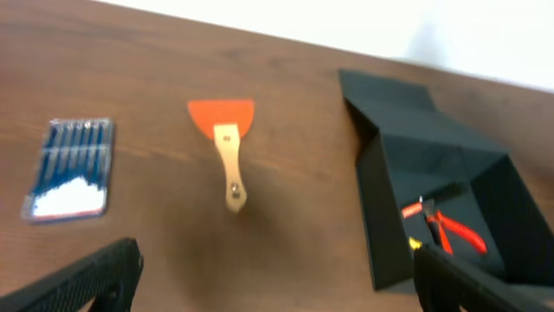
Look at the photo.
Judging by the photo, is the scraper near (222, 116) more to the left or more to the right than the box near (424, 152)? left
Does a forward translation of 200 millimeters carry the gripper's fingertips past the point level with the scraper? no
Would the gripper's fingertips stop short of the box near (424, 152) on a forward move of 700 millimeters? no
